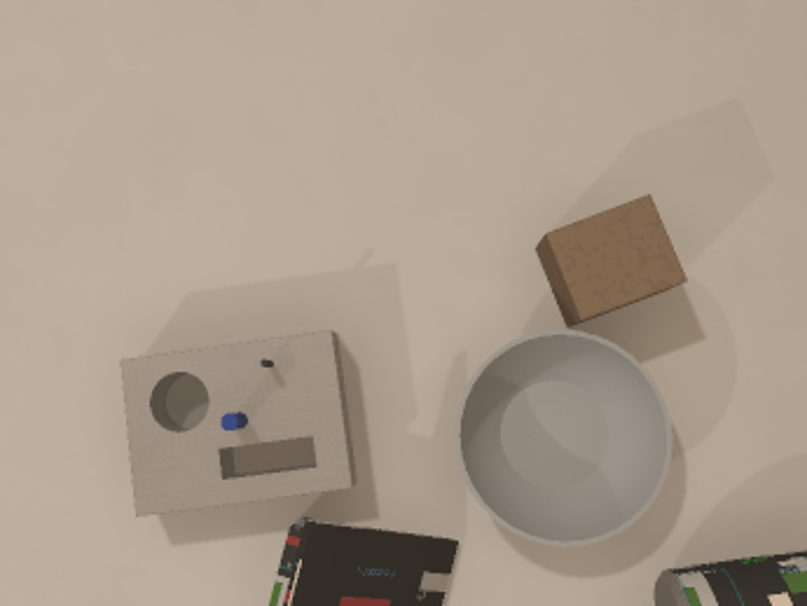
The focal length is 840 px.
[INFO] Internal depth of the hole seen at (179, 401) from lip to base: 1.2 in
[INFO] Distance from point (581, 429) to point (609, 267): 4.0 in
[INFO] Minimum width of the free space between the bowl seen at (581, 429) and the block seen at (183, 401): 2.4 in
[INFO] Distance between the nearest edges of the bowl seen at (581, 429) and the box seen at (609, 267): 0.2 in
